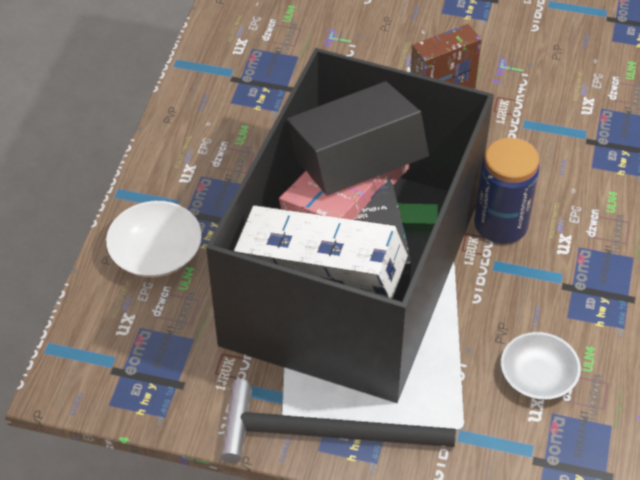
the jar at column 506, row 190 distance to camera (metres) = 1.81
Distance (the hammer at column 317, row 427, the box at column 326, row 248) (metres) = 0.24
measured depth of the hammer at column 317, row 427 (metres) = 1.70
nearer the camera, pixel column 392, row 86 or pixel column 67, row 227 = pixel column 392, row 86
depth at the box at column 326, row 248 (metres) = 1.64
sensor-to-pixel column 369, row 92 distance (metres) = 1.79
